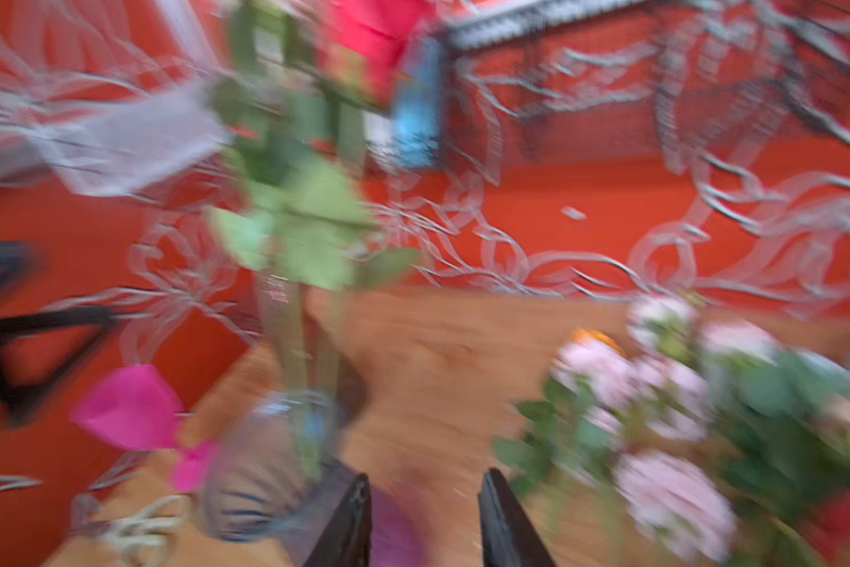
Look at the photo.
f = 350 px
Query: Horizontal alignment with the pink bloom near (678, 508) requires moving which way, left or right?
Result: right
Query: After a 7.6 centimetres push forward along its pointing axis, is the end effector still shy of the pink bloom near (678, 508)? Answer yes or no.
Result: Yes
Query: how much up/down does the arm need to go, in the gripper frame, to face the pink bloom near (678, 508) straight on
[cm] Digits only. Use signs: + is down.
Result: 19
